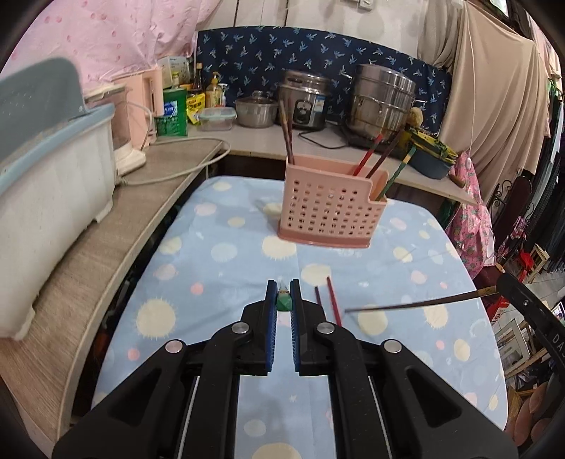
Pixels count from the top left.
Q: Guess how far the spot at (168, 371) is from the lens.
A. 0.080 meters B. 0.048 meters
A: B
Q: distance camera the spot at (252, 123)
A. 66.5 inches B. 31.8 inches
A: B
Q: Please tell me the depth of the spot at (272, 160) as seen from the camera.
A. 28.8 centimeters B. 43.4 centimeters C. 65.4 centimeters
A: C
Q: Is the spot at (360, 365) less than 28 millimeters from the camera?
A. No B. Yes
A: A
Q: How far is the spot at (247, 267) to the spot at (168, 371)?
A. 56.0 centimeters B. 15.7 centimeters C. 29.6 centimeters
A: C
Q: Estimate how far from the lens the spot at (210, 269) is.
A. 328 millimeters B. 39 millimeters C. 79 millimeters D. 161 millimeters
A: A
